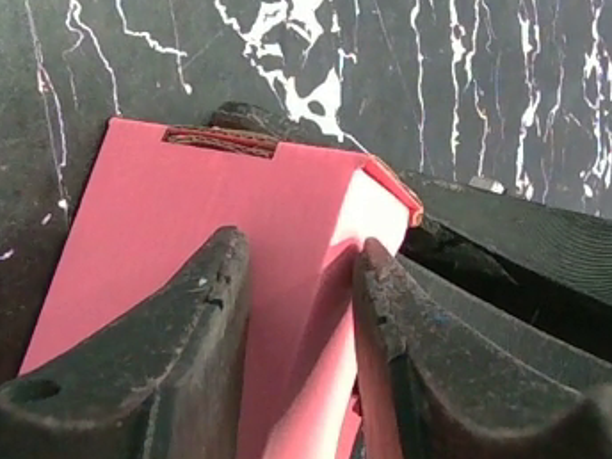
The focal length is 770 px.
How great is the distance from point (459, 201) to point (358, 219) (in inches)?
1.89

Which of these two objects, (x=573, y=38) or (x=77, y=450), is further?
(x=573, y=38)

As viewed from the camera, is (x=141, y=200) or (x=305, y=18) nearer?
(x=141, y=200)

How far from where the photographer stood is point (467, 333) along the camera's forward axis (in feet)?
0.32

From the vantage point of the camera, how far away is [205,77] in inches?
8.41

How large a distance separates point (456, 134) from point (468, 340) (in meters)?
0.24

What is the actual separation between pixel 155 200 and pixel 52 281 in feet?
0.12

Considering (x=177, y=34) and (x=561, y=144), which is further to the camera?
(x=561, y=144)

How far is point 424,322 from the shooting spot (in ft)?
0.33

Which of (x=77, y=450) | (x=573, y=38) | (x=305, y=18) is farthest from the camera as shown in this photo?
(x=573, y=38)

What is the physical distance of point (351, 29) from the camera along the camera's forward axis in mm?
259

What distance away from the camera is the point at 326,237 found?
0.14 meters

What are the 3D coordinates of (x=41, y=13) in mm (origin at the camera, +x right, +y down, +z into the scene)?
(-60, -50, 172)

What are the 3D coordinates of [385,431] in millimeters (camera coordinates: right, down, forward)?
(11, 26, 104)

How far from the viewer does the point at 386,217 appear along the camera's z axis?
0.16 m

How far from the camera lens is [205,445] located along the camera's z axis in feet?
0.34

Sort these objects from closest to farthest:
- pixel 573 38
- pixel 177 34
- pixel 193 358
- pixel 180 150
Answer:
pixel 193 358
pixel 180 150
pixel 177 34
pixel 573 38

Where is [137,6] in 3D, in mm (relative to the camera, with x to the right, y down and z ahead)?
(-43, -57, 192)

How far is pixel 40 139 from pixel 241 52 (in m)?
0.07

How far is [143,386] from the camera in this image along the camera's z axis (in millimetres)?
80

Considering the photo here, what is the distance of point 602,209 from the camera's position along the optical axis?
0.48 metres

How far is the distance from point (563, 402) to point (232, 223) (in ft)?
0.31

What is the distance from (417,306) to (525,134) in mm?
294
